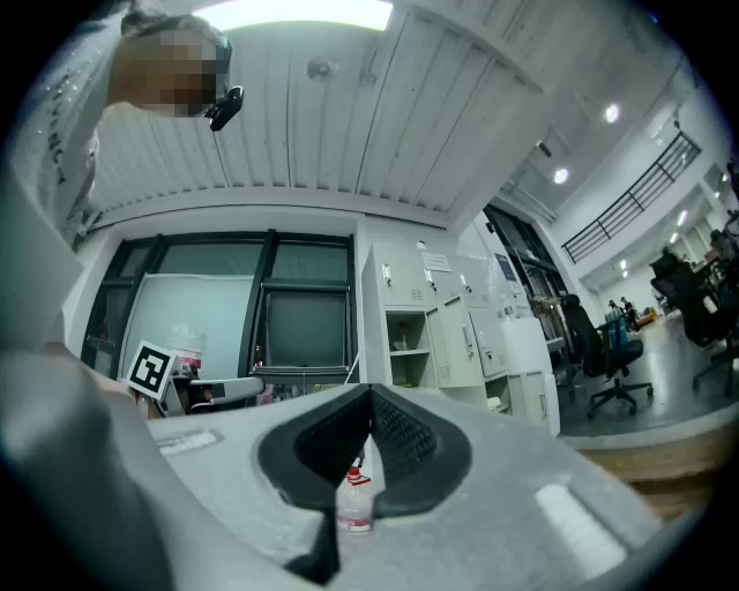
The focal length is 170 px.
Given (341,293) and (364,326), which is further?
(341,293)

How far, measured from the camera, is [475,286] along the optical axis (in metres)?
1.201

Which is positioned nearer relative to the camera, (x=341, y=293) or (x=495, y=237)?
(x=341, y=293)

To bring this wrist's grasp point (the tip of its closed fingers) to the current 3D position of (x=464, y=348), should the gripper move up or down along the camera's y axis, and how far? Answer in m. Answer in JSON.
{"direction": "down", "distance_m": 0.199}

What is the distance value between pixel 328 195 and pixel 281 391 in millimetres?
2023

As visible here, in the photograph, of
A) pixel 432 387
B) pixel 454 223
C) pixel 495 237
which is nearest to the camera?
pixel 432 387

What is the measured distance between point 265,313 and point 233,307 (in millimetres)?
313

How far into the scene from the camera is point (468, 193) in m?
1.750

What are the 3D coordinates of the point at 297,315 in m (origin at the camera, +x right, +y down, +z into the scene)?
(-0.729, 0.210, 1.655)

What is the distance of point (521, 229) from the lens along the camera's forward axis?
407.6 cm

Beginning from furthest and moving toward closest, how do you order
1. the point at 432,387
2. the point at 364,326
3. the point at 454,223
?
the point at 454,223 → the point at 364,326 → the point at 432,387

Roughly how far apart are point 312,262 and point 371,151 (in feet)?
4.492

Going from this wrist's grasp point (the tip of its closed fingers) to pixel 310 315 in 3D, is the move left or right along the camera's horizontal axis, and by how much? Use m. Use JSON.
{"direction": "left", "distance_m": 0.598}

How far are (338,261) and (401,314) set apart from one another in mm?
1340

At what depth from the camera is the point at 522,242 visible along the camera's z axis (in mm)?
3795

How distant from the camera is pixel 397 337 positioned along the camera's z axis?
1256 mm

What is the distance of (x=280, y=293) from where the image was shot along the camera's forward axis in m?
1.669

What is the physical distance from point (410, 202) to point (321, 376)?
2.191m

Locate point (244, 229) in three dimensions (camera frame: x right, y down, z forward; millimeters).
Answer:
(-1505, -784, 1740)

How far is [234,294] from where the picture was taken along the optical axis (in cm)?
146.9

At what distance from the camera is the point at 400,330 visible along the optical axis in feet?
4.205

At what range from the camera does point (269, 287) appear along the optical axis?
1.556m

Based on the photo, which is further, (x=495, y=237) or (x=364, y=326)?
(x=495, y=237)

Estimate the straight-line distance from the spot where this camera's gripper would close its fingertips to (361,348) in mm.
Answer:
1193

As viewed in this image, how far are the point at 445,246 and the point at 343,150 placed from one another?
158.0 cm

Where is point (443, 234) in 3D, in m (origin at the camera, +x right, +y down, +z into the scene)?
(0.986, -0.802, 2.161)

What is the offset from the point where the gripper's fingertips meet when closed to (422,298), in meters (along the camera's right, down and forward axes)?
(0.319, -0.031, 0.919)
